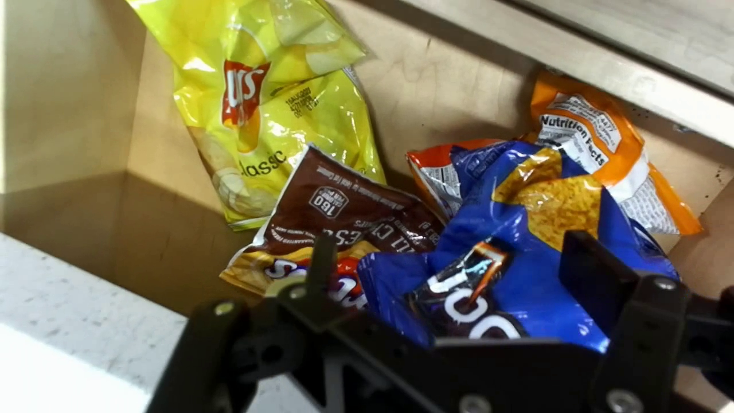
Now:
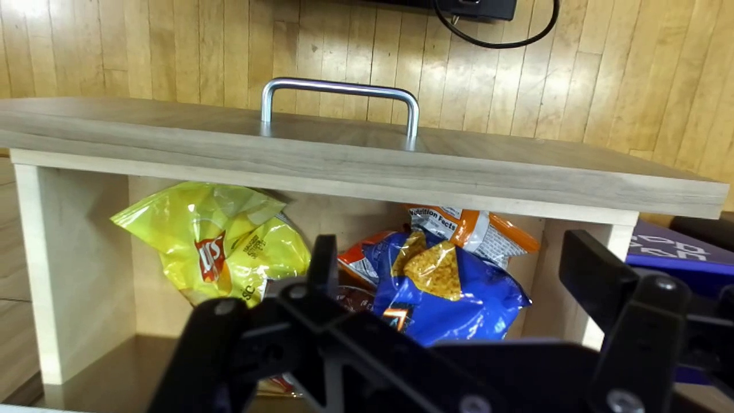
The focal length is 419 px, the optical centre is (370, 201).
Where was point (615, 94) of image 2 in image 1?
out of view
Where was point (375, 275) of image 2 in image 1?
[456, 194]
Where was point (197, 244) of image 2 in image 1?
[227, 65]
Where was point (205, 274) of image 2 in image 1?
[227, 114]
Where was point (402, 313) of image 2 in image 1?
[499, 257]
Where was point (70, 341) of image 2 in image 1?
[27, 141]
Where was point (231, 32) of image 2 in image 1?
out of view
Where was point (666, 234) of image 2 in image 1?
out of view
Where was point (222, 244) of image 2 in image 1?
[260, 83]
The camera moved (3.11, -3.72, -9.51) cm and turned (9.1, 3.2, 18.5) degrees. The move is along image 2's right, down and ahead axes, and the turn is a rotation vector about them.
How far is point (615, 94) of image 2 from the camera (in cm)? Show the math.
Same point in image 1: out of view, so can't triangulate
Depth: about 97.4 cm
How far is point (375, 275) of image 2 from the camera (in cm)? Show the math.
Same point in image 1: (456, 194)
Lens distortion: small
Without the rotation = (456, 194) rotated by (-9.1, -3.2, -18.5) degrees = (437, 236)
Shift in x = 437 - 375 = 62 px
Pixels from centre = 437 - 370 = 67 px
Depth = (focal length * move right - pixels from centre * move ahead) / shift = (419 * 3.11 - 67 * (-9.51)) / 62 = (1303.09 - (-637.17)) / 62 = 1940.26 / 62 = 31.3 cm
